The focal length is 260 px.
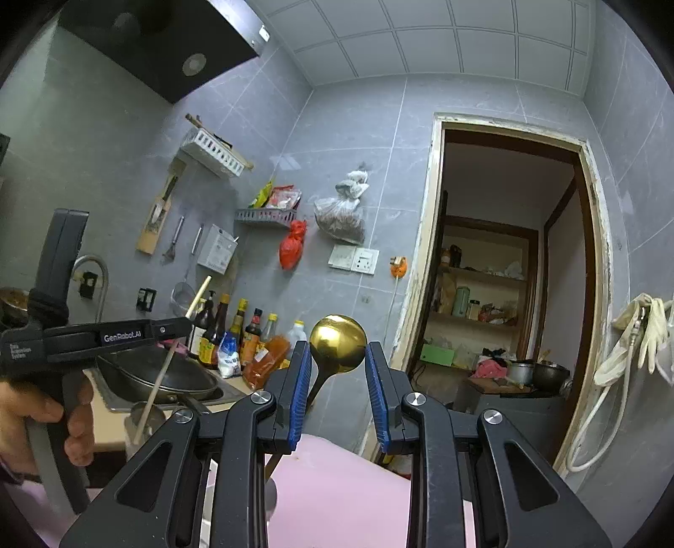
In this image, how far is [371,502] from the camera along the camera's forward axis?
0.991ft

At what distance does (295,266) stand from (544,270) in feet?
5.899

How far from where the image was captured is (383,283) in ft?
2.751

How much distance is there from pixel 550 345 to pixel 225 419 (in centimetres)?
179.2

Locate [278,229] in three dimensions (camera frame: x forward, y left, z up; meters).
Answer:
(1.062, 0.235, 0.218)

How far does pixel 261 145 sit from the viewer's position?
108.0 cm

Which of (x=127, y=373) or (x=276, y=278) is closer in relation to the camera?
(x=127, y=373)

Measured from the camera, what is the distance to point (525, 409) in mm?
805

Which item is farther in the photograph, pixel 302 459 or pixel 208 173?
pixel 208 173

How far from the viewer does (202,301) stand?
930 millimetres

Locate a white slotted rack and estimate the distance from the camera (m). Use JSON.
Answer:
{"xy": [213, 152], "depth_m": 0.745}

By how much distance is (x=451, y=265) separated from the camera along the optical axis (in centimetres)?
198.2

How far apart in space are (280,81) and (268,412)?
4.874 ft

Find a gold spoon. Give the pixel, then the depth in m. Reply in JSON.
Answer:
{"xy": [338, 344], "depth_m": 0.121}

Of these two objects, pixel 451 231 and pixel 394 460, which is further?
pixel 451 231

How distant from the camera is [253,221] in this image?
1.008 meters

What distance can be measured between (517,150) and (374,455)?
138.5cm

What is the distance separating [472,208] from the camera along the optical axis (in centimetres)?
190.3

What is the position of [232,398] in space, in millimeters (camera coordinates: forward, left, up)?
(612, 276, -316)
